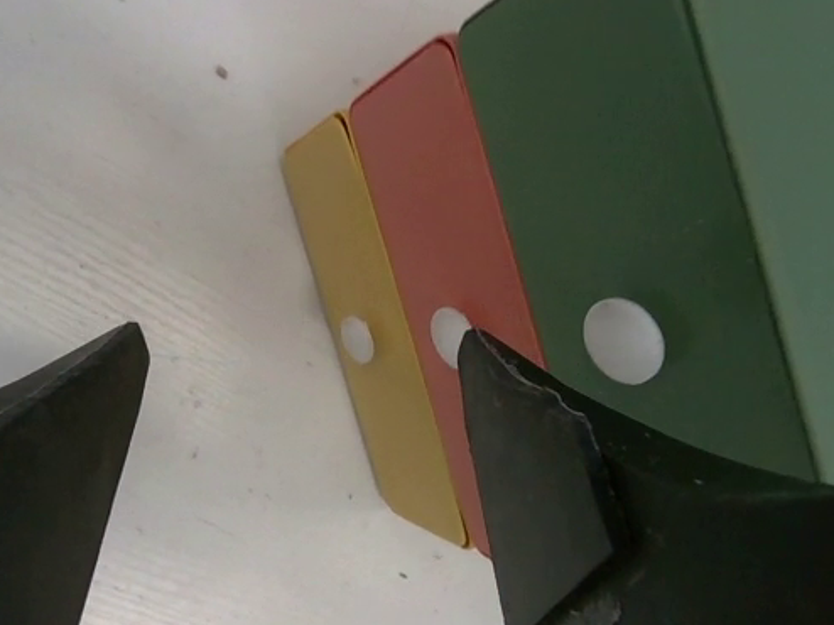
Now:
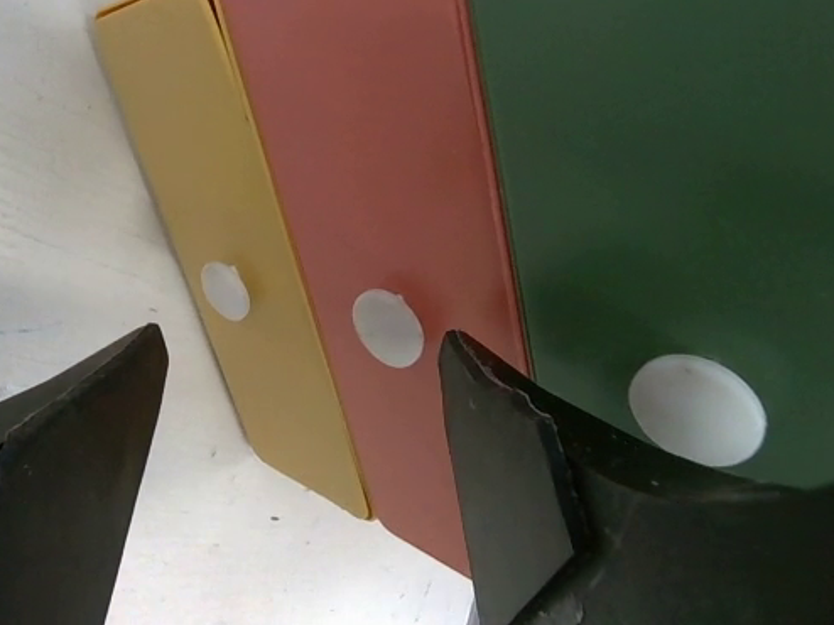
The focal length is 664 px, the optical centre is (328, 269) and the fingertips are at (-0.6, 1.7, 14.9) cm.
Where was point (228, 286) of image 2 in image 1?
[358, 333]
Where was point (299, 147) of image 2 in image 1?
[396, 213]
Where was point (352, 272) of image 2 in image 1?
[428, 297]
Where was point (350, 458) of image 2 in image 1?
[451, 491]
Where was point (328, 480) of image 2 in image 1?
[437, 517]
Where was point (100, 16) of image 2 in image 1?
[286, 151]
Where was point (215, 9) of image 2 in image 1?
[349, 134]
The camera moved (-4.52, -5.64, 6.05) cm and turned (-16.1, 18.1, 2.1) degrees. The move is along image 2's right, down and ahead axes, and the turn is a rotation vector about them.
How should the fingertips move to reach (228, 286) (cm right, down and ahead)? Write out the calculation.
In image 1: (358, 333)
Lens distortion: small
With the camera's turn undone = (358, 333) rotated by (16.1, -18.1, -2.1) degrees = (140, 145)
Disparity in y = 145 − 286 = -141 px
Pixels from centre = 145 − 269 = -124 px
Depth = (focal length × move down − pixels from centre × move ahead) ÷ disparity = (664 × (-5.64) − (-124) × 6.05) ÷ (-141) = (-3744.96 − (-750.2)) ÷ (-141) = -2994.76 ÷ (-141) = 21.2 cm
Right of the camera = (x − centre x) × depth ÷ focal length = (228 − 328) × 21.2 ÷ 664 = -3.2 cm
Down from the camera = (y − centre y) × depth ÷ focal length = (286 − 269) × 21.2 ÷ 664 = 0.5 cm
Offset = (right, down, depth) − fingertips = (-3.2, 0.5, 21.2) − (-0.6, 1.7, 14.9) = (-2.6, -1.2, 6.3) cm
Would the fingertips close on that exact spot? no
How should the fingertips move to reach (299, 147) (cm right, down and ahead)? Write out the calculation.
In image 1: (396, 213)
Lens distortion: small
With the camera's turn undone = (396, 213) rotated by (16.1, -18.1, -2.1) degrees = (174, 12)
Disparity in y = 12 − 147 = -135 px
Pixels from centre = 12 − 269 = -257 px
Depth = (focal length × move down − pixels from centre × move ahead) ÷ disparity = (664 × (-5.64) − (-257) × 6.05) ÷ (-135) = (-3744.96 − (-1554.85)) ÷ (-135) = -2190.11 ÷ (-135) = 16.2 cm
Right of the camera = (x − centre x) × depth ÷ focal length = (299 − 328) × 16.2 ÷ 664 = -0.7 cm
Down from the camera = (y − centre y) × depth ÷ focal length = (147 − 269) × 16.2 ÷ 664 = -3.0 cm
Offset = (right, down, depth) − fingertips = (-0.7, -3.0, 16.2) − (-0.6, 1.7, 14.9) = (-0.1, -4.7, 1.3) cm
Would the fingertips close on that exact spot? no
